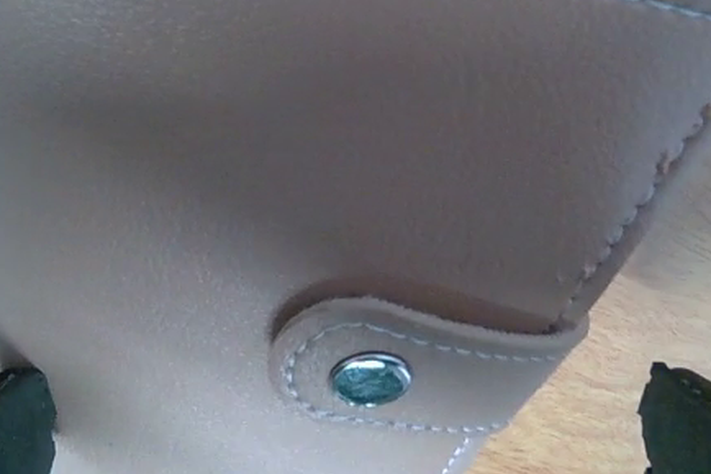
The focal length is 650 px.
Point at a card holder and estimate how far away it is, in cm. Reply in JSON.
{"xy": [313, 163], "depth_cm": 6.4}
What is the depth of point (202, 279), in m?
0.074
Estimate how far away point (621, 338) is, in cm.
11.8
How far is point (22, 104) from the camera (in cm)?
6.1
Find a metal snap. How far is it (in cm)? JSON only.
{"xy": [371, 379], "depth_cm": 8.0}
